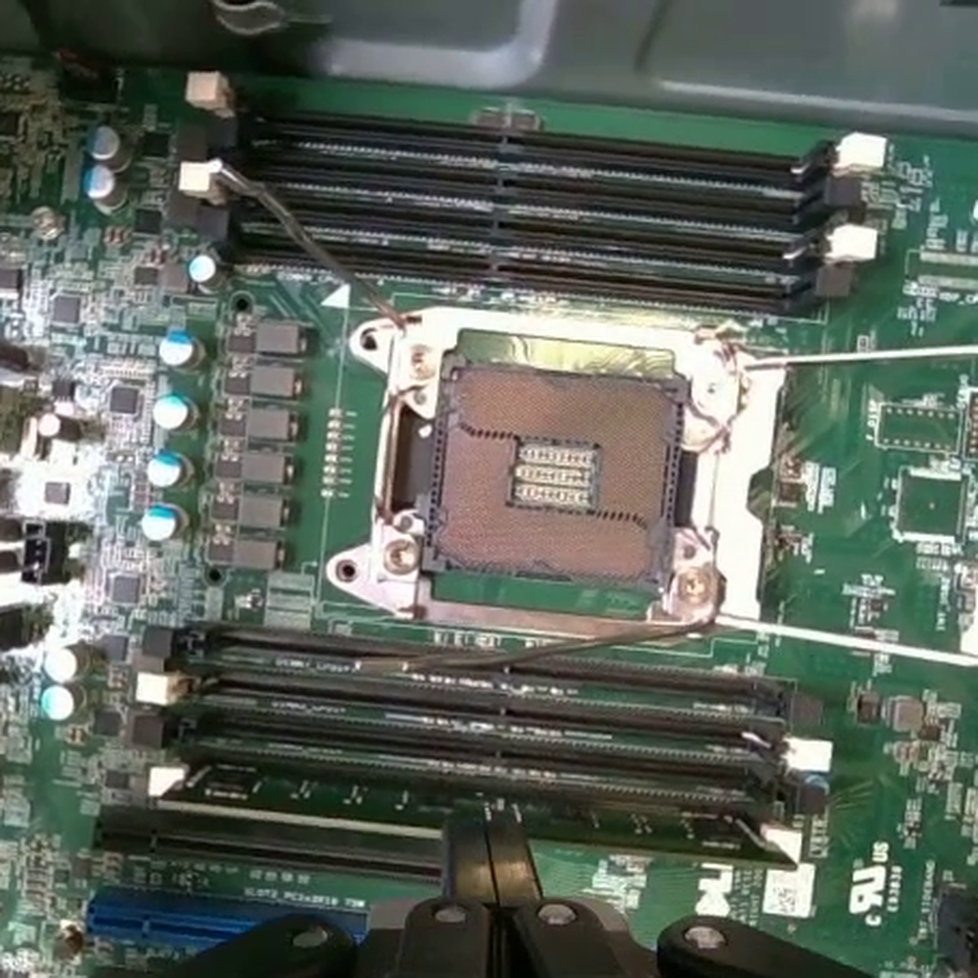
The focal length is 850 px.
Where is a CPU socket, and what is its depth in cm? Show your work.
Location: (563, 472)
Edges: (437, 462), (677, 482)
Span in the image = sqrt((677 - 437)^2 + (482 - 462)^2) = 241 px
Real span: about 5.8 cm
Depth = focal length * real span / span in the image = 850 * 5.8 / 241 = 20.5 cm
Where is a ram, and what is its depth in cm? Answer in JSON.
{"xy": [466, 793], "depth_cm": 20.3}
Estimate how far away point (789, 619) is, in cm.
20.6
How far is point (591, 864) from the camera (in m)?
0.21
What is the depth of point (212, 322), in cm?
20.7
